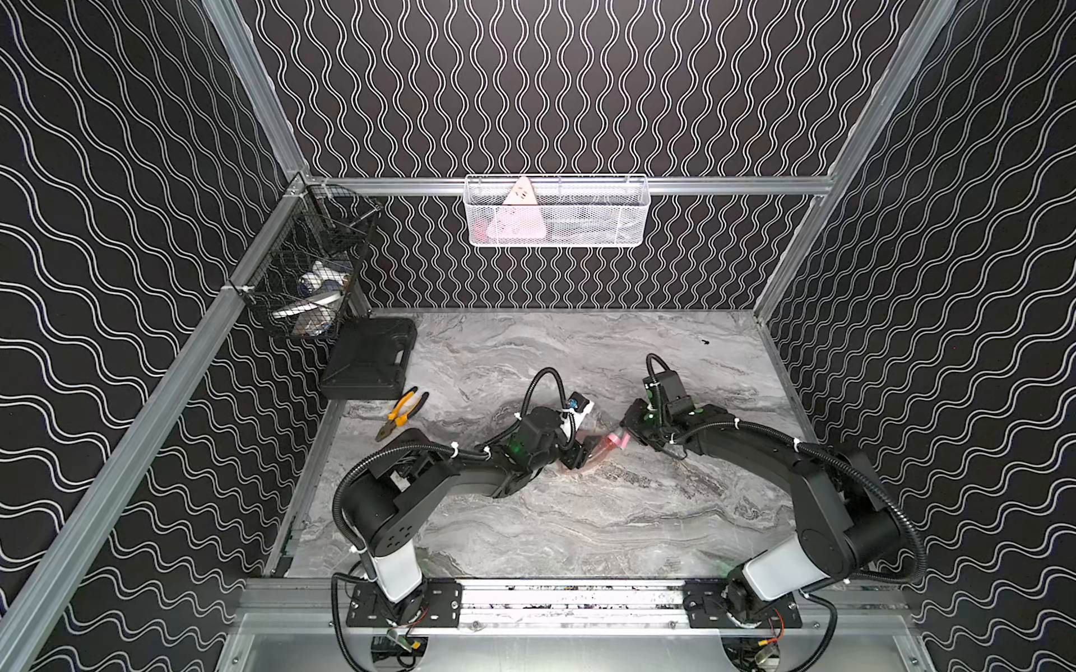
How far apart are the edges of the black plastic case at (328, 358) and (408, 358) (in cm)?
19.4
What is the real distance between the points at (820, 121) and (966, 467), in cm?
69.5
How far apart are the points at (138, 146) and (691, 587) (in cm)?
109.6
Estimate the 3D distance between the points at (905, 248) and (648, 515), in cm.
69.9
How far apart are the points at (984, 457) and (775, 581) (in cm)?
36.3
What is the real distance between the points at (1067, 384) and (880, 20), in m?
0.661
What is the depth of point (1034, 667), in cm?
55.3
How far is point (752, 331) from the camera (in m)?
1.194
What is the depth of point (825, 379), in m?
0.981
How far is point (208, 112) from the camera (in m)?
0.688
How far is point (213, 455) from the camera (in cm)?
69.9
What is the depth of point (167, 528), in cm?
61.0
